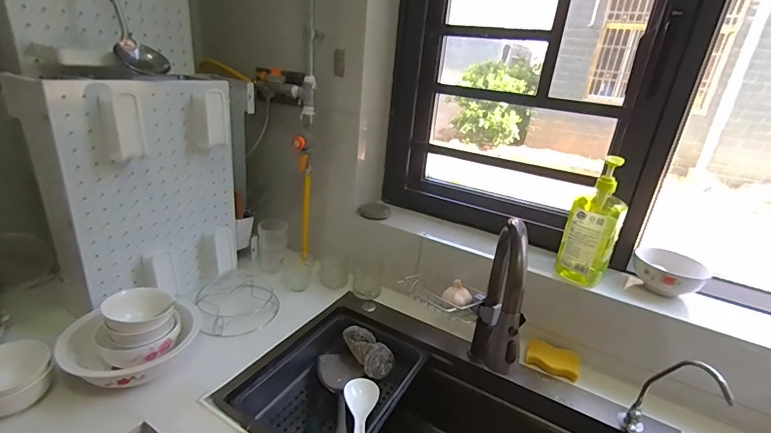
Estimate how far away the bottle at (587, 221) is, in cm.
81.7
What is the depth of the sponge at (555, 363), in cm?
85.6
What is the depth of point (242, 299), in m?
0.91
